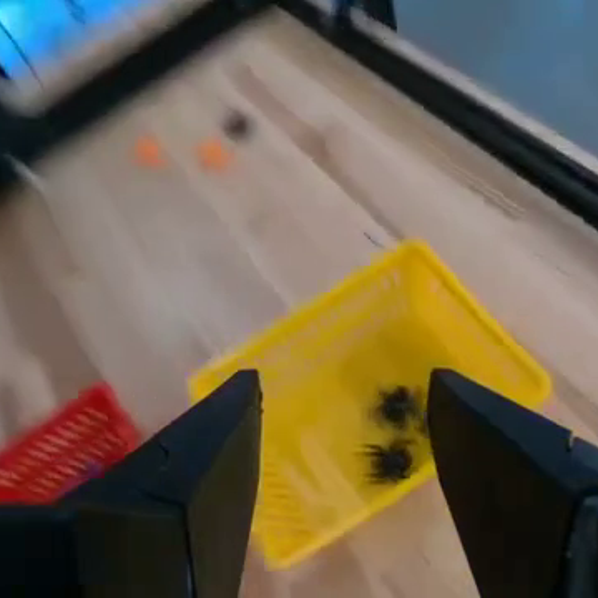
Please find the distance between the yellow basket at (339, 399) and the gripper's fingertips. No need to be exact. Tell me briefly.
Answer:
roughly 219 millimeters
